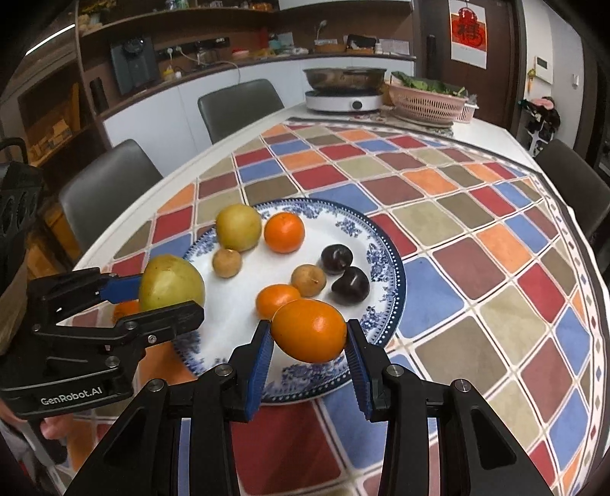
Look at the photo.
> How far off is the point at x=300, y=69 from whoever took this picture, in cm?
138.3cm.
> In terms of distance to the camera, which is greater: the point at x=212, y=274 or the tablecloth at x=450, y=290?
The point at x=212, y=274.
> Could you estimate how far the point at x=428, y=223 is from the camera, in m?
0.244m.
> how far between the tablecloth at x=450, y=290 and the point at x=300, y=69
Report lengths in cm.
196.3cm.
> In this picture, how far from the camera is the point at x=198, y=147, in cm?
96.3cm.
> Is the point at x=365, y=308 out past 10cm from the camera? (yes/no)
Yes.
